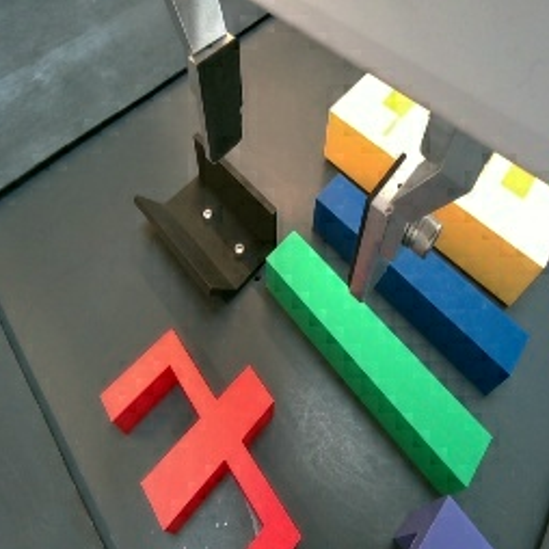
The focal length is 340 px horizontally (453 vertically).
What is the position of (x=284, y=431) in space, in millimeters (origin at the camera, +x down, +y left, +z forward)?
(97, -8, 278)

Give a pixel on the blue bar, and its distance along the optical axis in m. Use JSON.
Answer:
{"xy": [431, 290], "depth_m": 0.293}

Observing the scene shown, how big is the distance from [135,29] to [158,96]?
0.07m

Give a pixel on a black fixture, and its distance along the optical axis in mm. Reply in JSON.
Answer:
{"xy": [208, 225], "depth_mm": 360}

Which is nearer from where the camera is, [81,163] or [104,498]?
[104,498]

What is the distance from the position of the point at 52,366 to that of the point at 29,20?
13.18 inches

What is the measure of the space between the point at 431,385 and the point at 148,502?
226 millimetres

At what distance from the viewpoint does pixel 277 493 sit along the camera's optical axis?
0.847 ft

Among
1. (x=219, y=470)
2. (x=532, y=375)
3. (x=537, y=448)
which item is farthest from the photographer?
(x=532, y=375)

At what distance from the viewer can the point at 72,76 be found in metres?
0.43

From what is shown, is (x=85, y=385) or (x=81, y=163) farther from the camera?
(x=81, y=163)

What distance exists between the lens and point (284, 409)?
0.28m

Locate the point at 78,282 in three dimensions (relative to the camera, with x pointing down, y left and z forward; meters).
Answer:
(0.006, 0.197, 0.335)

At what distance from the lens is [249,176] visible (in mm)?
401

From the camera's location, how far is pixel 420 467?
26.6cm

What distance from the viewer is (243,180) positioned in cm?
33.1

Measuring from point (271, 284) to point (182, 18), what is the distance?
0.673 ft

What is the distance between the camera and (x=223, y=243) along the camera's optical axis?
351 mm

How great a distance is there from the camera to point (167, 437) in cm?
27.4
